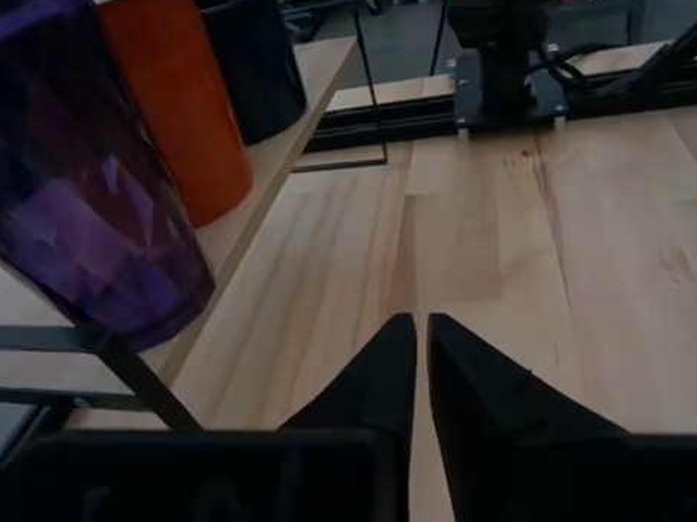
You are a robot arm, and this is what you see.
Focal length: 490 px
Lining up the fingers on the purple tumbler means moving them 12.7 centimetres to the left and 3.1 centimetres up.
